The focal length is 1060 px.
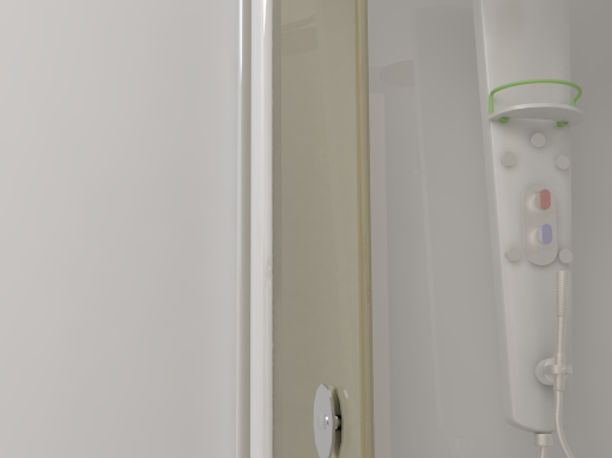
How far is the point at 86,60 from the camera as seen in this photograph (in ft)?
6.79

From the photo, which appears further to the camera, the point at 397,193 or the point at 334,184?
the point at 397,193

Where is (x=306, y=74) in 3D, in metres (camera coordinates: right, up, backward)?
(0.00, 0.24, -1.66)

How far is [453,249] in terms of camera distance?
216 cm

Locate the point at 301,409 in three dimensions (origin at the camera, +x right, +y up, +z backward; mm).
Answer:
(-7, -267, -1558)

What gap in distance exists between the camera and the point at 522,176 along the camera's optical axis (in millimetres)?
2013

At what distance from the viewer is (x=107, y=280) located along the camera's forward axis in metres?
1.99

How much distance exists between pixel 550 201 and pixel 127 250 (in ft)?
2.60

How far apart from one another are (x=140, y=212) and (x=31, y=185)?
211 mm

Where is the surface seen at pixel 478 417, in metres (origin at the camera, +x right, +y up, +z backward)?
(0.34, -0.37, -2.09)

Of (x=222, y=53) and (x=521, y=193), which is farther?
(x=222, y=53)

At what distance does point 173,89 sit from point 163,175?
177mm

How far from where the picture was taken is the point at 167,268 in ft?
6.63

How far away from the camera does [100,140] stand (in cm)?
204

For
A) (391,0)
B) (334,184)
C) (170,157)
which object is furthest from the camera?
(391,0)

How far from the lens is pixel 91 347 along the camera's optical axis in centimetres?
195

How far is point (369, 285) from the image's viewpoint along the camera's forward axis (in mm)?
1485

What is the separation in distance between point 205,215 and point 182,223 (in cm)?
5

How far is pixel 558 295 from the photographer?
1.89 m

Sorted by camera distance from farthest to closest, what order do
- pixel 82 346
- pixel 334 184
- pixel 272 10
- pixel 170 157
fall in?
pixel 170 157
pixel 82 346
pixel 272 10
pixel 334 184

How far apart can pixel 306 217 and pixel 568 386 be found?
66 centimetres

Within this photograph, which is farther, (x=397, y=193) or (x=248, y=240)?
(x=397, y=193)

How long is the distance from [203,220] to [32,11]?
52 centimetres
